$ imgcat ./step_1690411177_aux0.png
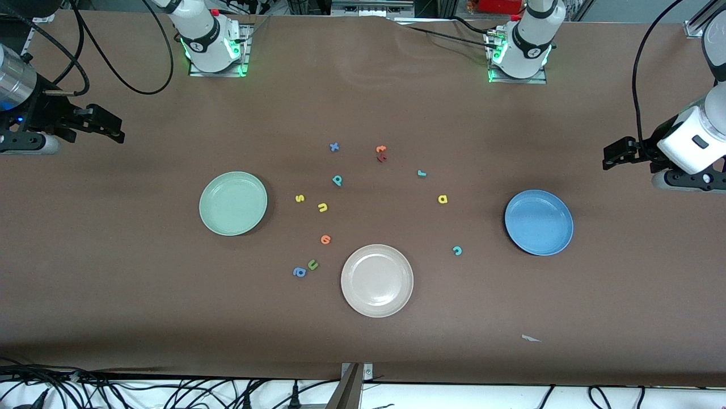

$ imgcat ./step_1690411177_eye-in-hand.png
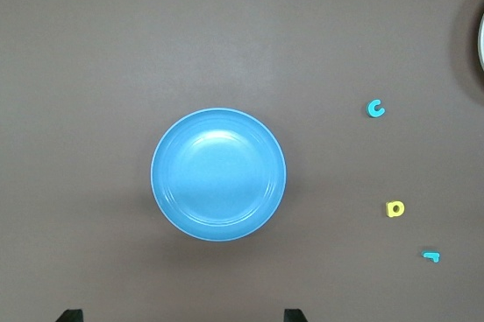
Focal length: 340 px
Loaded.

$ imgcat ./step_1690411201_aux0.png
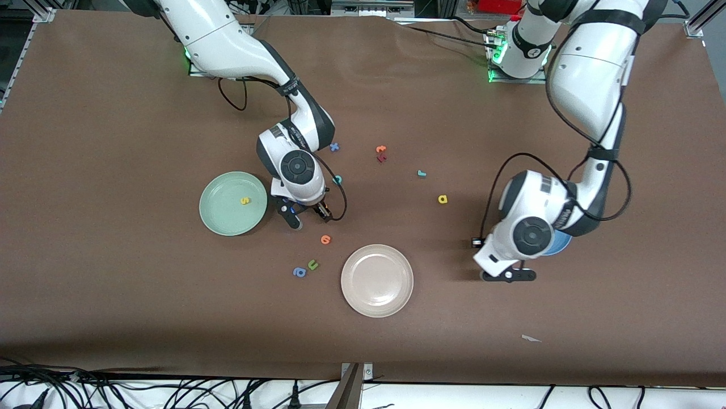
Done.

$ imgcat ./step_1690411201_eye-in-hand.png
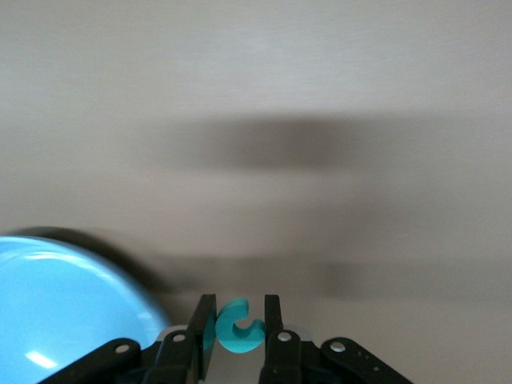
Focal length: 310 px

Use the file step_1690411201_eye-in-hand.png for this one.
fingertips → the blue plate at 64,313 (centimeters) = 15.1
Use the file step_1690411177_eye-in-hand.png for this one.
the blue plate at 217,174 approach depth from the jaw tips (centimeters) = 35.8
